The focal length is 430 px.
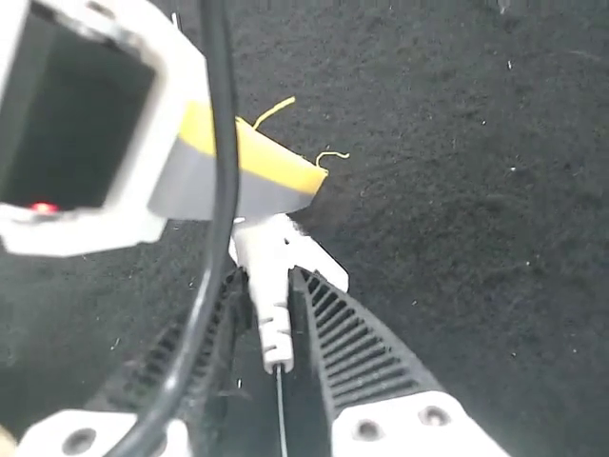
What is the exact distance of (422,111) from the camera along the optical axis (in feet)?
0.719

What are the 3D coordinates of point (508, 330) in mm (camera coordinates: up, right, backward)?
(-44, 85, -175)

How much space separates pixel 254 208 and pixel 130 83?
0.042 metres

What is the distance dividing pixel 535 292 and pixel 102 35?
18.1cm

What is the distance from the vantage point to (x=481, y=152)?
0.208 metres

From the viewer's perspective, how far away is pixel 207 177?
0.090 metres

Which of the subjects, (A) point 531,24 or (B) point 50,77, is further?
(A) point 531,24

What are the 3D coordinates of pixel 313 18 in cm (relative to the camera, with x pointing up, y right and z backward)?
(11.7, 0.8, -24.9)

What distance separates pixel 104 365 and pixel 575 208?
0.705 ft

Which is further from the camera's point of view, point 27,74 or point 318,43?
point 318,43

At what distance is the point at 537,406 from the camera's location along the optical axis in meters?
0.164

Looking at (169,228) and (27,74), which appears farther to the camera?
(169,228)

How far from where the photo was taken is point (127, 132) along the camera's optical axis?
0.079 meters

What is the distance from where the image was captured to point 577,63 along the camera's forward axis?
0.226 metres

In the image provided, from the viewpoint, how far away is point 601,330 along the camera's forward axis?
173mm

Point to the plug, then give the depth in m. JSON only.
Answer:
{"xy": [275, 257], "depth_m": 0.127}

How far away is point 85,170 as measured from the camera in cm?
7.7

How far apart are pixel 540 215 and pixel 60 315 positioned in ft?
0.707
